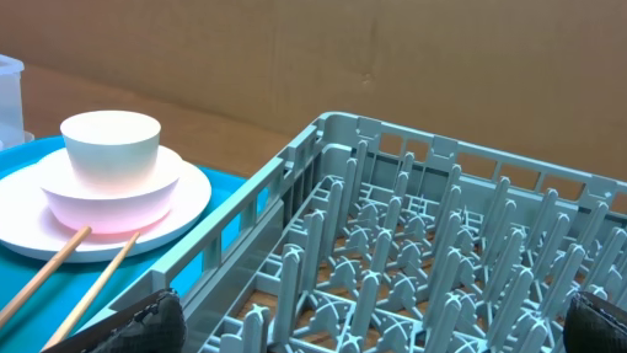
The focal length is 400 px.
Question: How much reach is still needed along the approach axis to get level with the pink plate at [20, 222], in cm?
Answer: 21.1 cm.

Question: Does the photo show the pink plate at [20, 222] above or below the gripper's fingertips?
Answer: Above.

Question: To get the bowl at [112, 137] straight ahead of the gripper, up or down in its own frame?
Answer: Down.

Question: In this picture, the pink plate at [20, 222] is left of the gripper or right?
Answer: Left.

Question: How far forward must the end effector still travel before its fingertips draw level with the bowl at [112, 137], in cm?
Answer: 24.6 cm.

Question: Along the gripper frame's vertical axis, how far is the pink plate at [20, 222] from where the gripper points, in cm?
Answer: Down 11.2 cm.

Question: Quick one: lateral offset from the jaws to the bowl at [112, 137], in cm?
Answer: Left 22.6 cm.

